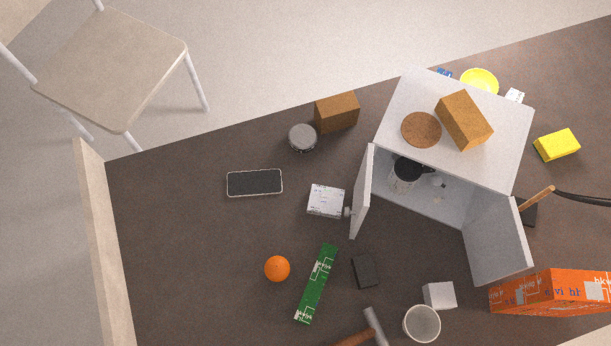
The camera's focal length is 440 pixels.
Depth to the spot at (271, 259), please. Measure in metres.

Relative to the camera, the spot at (271, 259) sits at a depth of 1.11 m.

Depth to the box at (315, 284), please. Measure in metres.

Relative to the camera, the box at (315, 284) sits at a depth of 1.09 m.

Depth to the spot at (331, 111), please. Measure in metres.

Relative to the camera, the spot at (331, 111) sits at a depth of 1.22 m.

Depth to the spot at (430, 295), please. Measure in metres.

Relative to the camera, the spot at (430, 295) sits at a depth of 1.07 m.

Depth to the sponge at (556, 145), please. Measure in metres.

Relative to the camera, the sponge at (556, 145) sits at a depth of 1.25 m.

Depth to the spot at (418, 170), please. Measure in metres.

Relative to the camera, the spot at (418, 170) sits at a depth of 1.13 m.

How far into the scene is the spot at (372, 123), counting from the camera, in metres?

The distance from the camera to the spot at (372, 123) comes out to 1.31 m.

